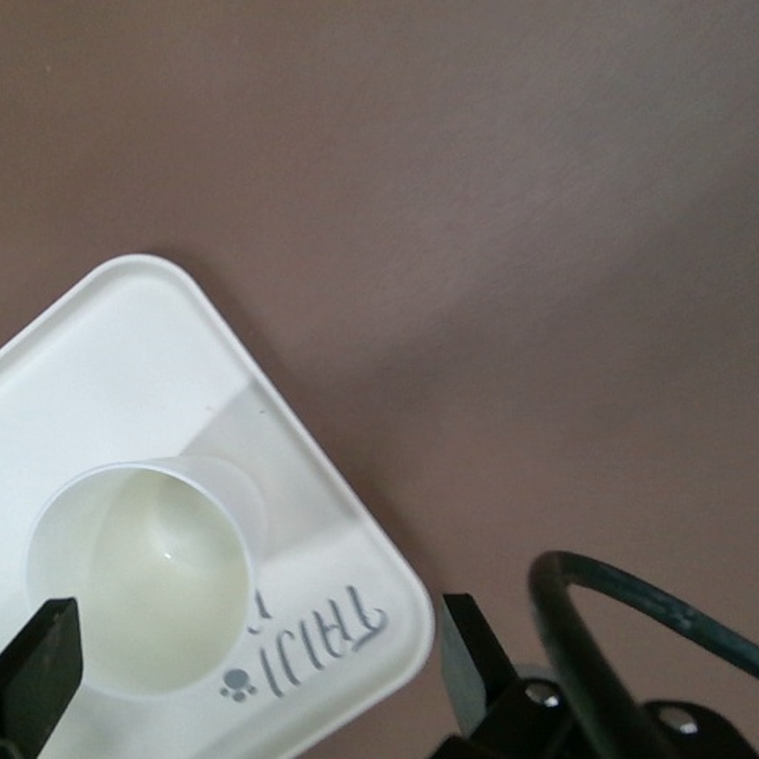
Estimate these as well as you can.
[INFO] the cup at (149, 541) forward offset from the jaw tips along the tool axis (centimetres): 10
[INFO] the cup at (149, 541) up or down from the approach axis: down
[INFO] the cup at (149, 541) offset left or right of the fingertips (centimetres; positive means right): -5
